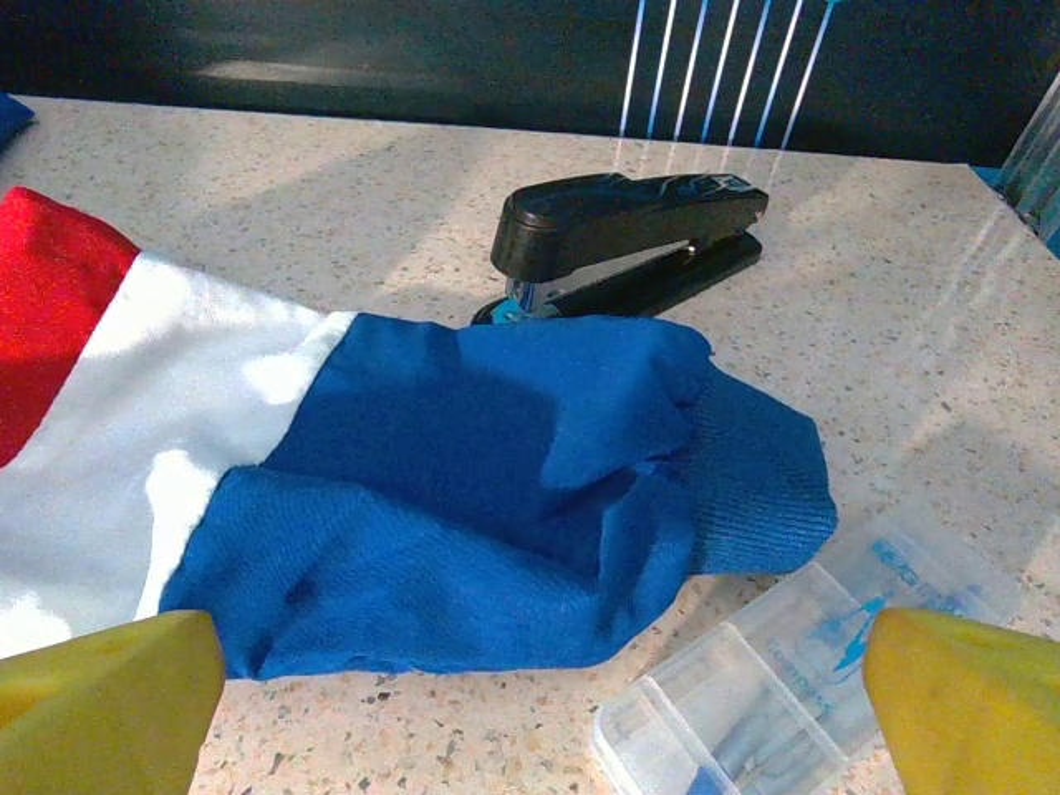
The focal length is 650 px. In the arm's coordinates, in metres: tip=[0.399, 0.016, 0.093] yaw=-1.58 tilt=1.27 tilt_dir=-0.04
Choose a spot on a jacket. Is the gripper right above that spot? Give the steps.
Jacket: pixel (499, 497)
Going straight down, the gripper lands: below the image
Error right in the image ≈ -0.006 m
Error up in the image ≈ 0.069 m
Image right, in the arm's axes = (cos(yaw), sin(yaw)) = (cos(-1.58), sin(-1.58)) = (-0.009, -1.000)
Image up, in the arm's axes = (-sin(yaw), cos(yaw)) = (1.000, -0.009)
Move = error right × image right + error up × image up = -0.006 × (-0.009, -1.000) + 0.069 × (1.000, -0.009) = (0.069, 0.005) m
Target = tip + move = (0.399, 0.016) + (0.069, 0.005) = (0.468, 0.021) m
Distance to move = √(0.069² + 0.005²) = 0.069 m
Lined up (within 0.02 m)? 0.069 ≥ 0.02, so no
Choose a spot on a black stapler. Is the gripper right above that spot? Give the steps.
Black stapler: pixel (630, 239)
Going straight down, the gripper lands: below the image
Error right in the image ≈ 0.039 m
Error up in the image ≈ 0.176 m
Image right, in the arm's axes = (cos(yaw), sin(yaw)) = (cos(-1.58), sin(-1.58)) = (-0.009, -1.000)
Image up, in the arm's axes = (-sin(yaw), cos(yaw)) = (1.000, -0.009)
Move = error right × image right + error up × image up = 0.039 × (-0.009, -1.000) + 0.176 × (1.000, -0.009) = (0.176, -0.041) m
Target = tip + move = (0.399, 0.016) + (0.176, -0.041) = (0.575, -0.025) m
Distance to move = √(0.176² + (-0.041)²) = 0.181 m
Lined up (within 0.02 m)? 0.181 ≥ 0.02, so no
